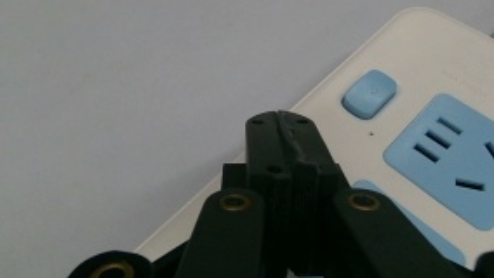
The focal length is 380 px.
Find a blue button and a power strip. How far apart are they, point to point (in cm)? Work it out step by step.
Blue button: pixel (369, 94), depth ≈ 12.0 cm
Power strip: pixel (451, 120), depth ≈ 11.5 cm
Difference in the image plane ≈ 2.5 cm
Depth difference = 12.0 - 11.5 = 0.5 cm
Straight-line distance = sqrt(difference in the image plane^2 + depth difference^2) = sqrt(2.5^2 + 0.5^2) = 2.5 cm
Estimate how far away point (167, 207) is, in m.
0.14
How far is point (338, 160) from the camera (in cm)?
11.2
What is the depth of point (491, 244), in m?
0.10
